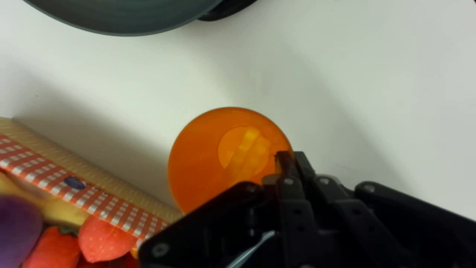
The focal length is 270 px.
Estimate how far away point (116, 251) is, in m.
0.257
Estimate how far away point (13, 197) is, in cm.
23.6
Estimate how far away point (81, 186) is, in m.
0.248
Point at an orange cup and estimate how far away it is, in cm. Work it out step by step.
Pixel: (212, 164)
Endpoints: (168, 174), (279, 129)
Apparent span = √((279 - 168)² + (174 - 129)²) = 120 px
Real span ≈ 7.7 cm
Depth = focal length · real span / apparent span = 270 · 7.7 / 120 = 17.3 cm
